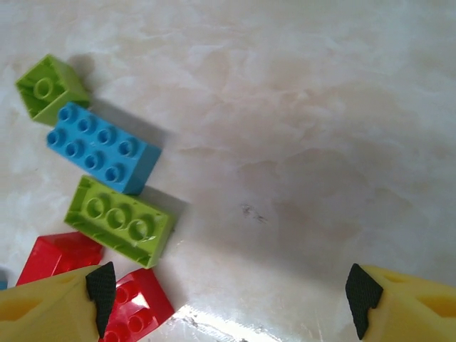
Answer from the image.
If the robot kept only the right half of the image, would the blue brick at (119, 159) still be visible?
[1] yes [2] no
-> 2
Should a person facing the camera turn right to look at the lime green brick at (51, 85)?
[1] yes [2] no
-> 1
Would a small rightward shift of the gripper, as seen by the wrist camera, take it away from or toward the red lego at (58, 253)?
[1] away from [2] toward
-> 1
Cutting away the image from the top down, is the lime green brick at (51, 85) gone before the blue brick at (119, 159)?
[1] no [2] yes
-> 2
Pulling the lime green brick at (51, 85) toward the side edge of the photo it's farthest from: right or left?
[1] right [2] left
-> 1
